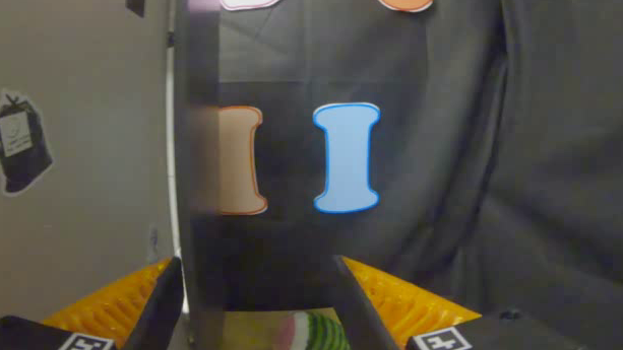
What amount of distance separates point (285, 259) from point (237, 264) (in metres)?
0.134

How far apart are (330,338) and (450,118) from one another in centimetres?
65.3

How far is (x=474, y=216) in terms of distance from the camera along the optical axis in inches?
34.82

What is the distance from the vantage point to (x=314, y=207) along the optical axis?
0.867m

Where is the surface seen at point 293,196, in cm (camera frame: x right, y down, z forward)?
(-4.6, 6.4, 85.7)

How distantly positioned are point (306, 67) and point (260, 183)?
355 mm

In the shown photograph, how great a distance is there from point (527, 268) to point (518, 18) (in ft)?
2.449

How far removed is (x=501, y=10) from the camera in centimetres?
71.6

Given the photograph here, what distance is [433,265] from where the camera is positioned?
36.63 inches

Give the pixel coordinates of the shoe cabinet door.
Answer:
(11, 5)

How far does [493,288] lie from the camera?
2.622 ft

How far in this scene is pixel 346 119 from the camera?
815mm

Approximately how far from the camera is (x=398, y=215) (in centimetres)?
88.3

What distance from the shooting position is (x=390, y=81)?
79.9 cm

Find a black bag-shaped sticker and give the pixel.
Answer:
(19,142)

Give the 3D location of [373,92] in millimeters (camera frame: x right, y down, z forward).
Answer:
(160, -232, 805)
